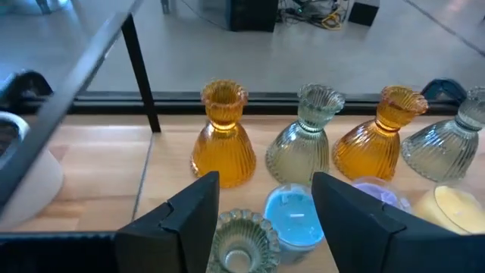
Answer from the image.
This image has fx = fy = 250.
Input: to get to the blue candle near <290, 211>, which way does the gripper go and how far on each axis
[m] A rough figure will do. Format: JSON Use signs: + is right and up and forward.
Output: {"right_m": 0.03, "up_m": -0.06, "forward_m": 0.07}
